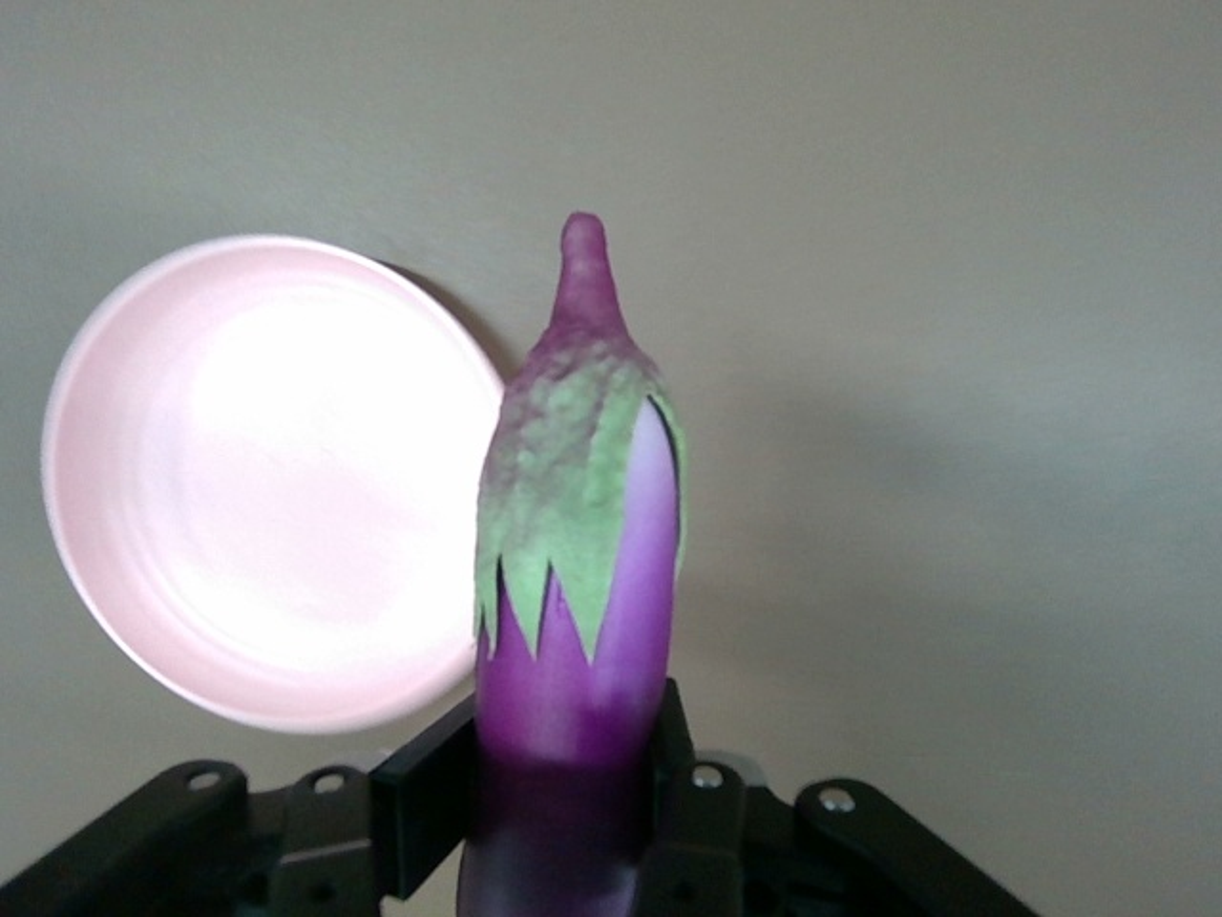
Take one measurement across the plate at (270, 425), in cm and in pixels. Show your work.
Real size ≈ 19.8 cm
Edge pixels: (239, 720), (290, 238)
Size in pixels = √((290 − 239)² + (720 − 238)²) = 485 px
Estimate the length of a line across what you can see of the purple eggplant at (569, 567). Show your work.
Real size ≈ 3.2 cm
Edge pixels: (475, 562), (674, 573)
Size in pixels = √((674 − 475)² + (573 − 562)²) = 199 px
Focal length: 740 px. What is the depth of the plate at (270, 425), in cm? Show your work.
Distance from the camera = focal length × real size / size in pixels = 740 × 19.8 / 485 = 30.2 cm
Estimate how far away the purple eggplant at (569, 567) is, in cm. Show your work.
Distance from the camera = focal length × real size / size in pixels = 740 × 3.2 / 199 = 11.9 cm
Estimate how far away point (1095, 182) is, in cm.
28.2
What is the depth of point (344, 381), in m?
0.304
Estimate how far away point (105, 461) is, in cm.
30.8
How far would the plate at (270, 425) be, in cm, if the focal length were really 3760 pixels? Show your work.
Distance from the camera = focal length × real size / size in pixels = 3760 × 19.8 / 485 = 153.5 cm
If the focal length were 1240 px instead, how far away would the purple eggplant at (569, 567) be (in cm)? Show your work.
Distance from the camera = focal length × real size / size in pixels = 1240 × 3.2 / 199 = 19.9 cm
